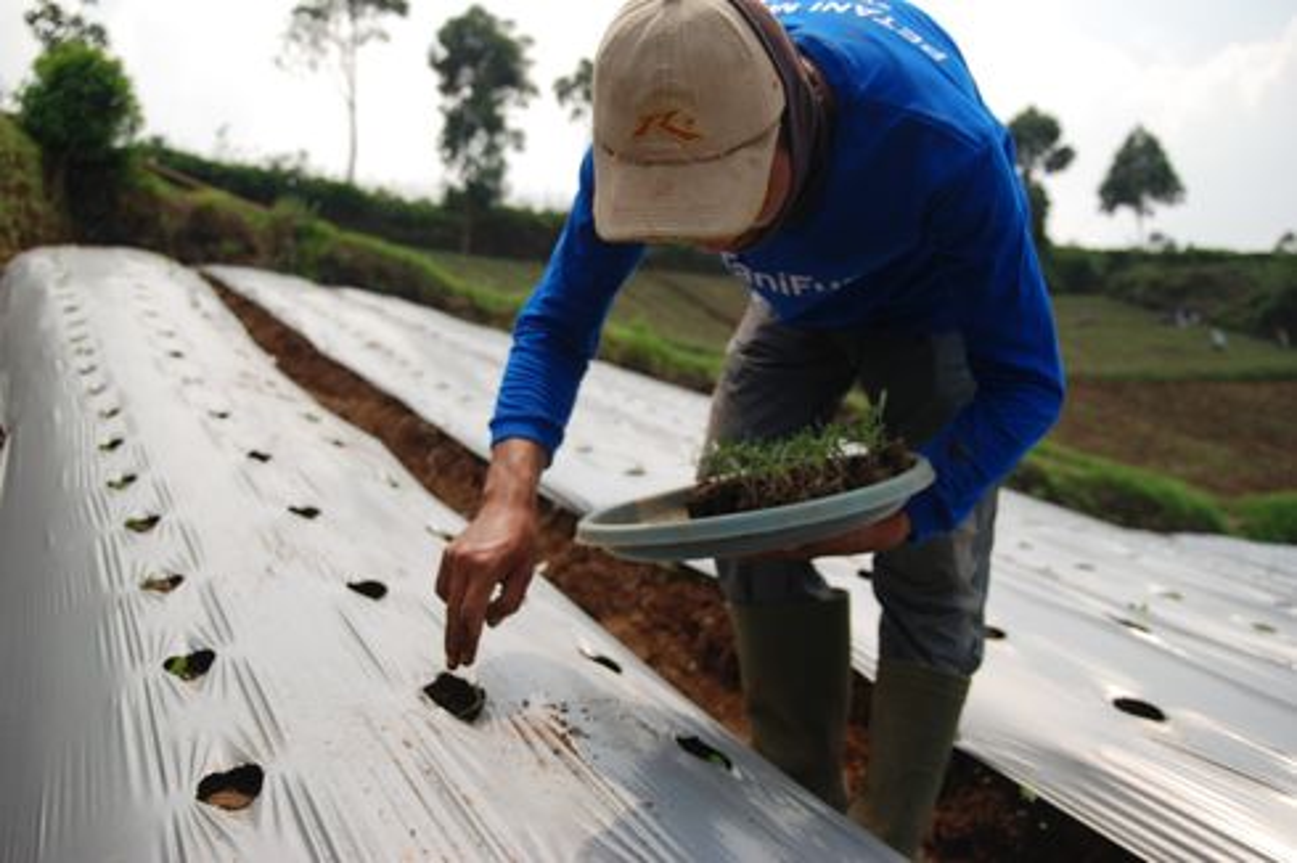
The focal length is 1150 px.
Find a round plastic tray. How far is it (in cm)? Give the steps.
Pixel: (742, 530)
Opposite edges: (578, 541), (935, 477)
Span in pixels = √((935 − 578)² + (541 − 477)²) = 363 px
Physical span ≈ 31.0 cm
Depth = focal length × physical span ÷ span in pixels = 1150 × 31.0 ÷ 363 = 98.2 cm
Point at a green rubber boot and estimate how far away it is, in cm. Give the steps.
Pixel: (798, 686)
Opposite edges: (784, 604), (816, 795)
Span in pixels = √((816 − 784)² + (795 − 604)²) = 194 px
Physical span ≈ 22.3 cm
Depth = focal length × physical span ÷ span in pixels = 1150 × 22.3 ÷ 194 = 132.2 cm
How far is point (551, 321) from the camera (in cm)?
123.3
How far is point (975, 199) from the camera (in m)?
1.053
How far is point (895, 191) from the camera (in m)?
1.061
